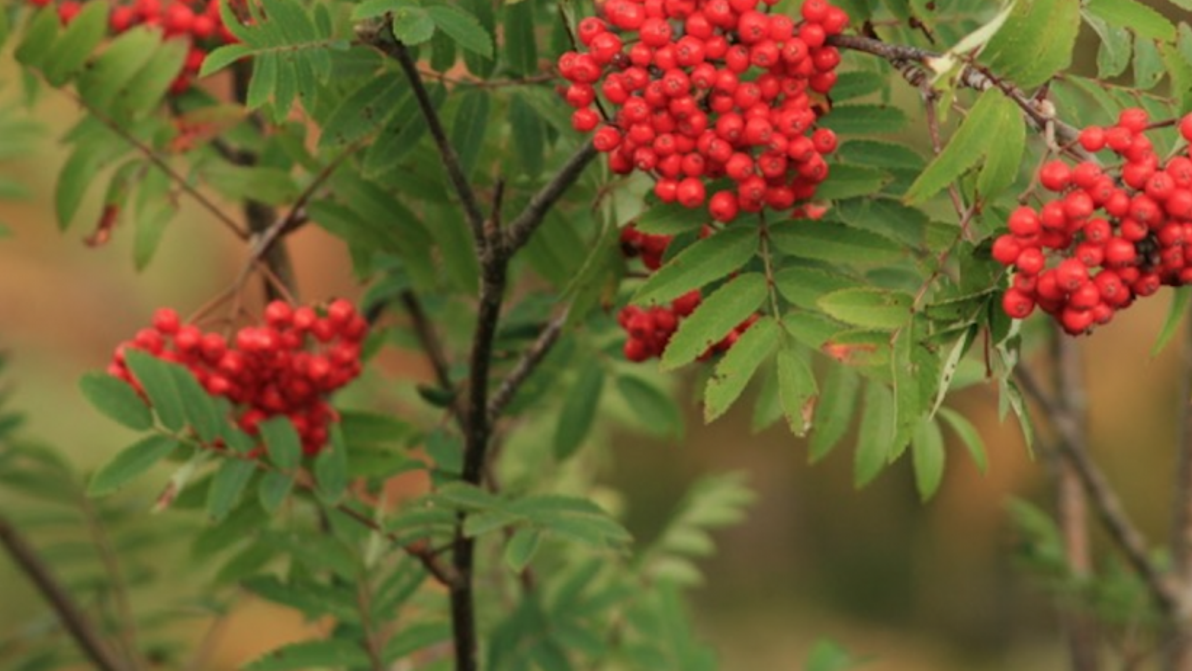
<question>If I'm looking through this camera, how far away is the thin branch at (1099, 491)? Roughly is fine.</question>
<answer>123cm</answer>
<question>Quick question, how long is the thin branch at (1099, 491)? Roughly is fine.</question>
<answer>12cm</answer>
